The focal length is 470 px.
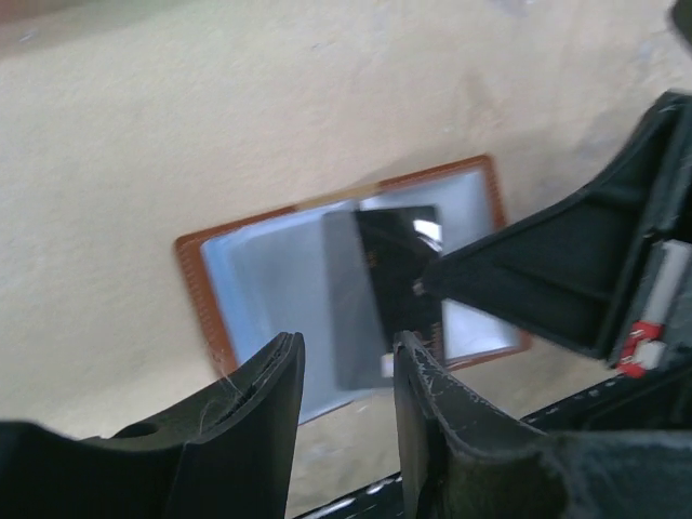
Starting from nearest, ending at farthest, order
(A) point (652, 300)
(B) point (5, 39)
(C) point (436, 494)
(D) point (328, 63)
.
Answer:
(C) point (436, 494)
(A) point (652, 300)
(B) point (5, 39)
(D) point (328, 63)

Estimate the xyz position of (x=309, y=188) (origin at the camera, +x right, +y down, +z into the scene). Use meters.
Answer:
(-0.017, -0.034, 0.227)

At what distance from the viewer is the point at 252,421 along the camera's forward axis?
8.2 cm

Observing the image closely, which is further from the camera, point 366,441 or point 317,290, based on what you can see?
point 366,441

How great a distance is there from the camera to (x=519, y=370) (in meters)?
0.273

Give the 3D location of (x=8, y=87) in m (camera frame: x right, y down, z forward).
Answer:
(-0.131, -0.067, 0.187)

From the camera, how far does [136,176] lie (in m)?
0.203

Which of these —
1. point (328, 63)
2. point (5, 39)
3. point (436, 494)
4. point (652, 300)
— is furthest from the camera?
point (328, 63)

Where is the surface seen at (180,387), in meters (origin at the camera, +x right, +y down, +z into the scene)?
(-0.075, 0.058, 0.213)

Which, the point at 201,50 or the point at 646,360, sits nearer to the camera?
the point at 646,360

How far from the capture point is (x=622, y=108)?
11.39 inches

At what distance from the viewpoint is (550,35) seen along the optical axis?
10.57 inches

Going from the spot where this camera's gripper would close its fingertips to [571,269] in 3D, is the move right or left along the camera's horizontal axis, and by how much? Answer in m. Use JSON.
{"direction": "right", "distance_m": 0.089}

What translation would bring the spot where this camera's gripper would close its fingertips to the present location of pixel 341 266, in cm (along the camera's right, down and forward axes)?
(-0.3, -2.3, 7.1)

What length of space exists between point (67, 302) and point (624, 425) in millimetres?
324

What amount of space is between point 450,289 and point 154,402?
141 mm

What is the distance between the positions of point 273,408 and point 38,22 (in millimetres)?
187

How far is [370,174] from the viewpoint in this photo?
237mm

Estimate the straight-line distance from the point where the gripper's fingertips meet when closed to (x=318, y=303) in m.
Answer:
0.076

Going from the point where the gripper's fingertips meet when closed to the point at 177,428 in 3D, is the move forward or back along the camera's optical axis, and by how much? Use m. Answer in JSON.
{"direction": "back", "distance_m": 0.074}

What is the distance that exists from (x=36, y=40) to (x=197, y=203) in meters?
0.086

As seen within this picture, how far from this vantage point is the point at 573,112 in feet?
0.909

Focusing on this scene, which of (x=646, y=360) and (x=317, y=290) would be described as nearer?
(x=646, y=360)

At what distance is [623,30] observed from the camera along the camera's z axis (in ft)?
0.940

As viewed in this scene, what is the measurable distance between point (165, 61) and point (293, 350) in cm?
15.0

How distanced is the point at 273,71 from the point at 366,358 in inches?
5.57

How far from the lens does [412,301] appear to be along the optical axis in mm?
216
